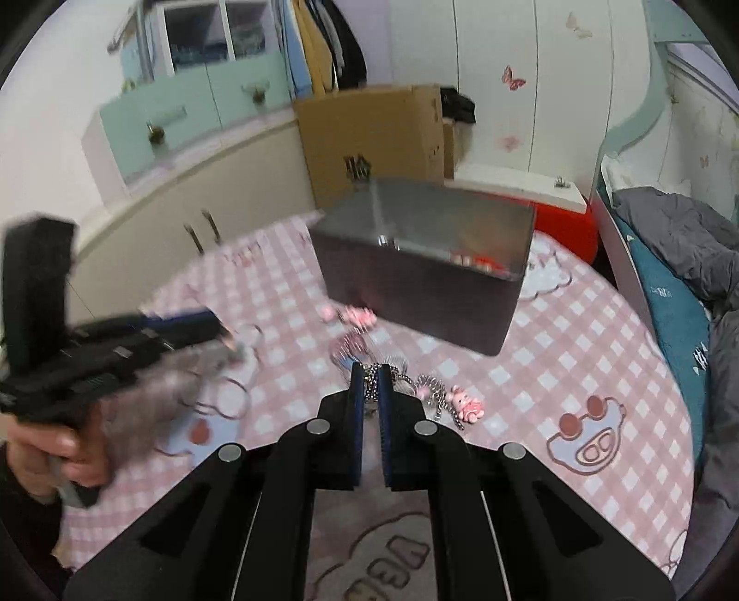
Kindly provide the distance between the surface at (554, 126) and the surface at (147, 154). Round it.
I get 165 centimeters.
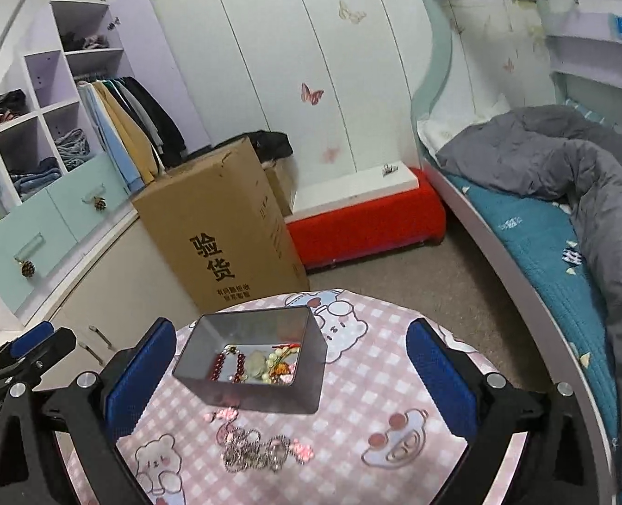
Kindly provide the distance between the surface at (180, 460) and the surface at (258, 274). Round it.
I get 89 centimeters.
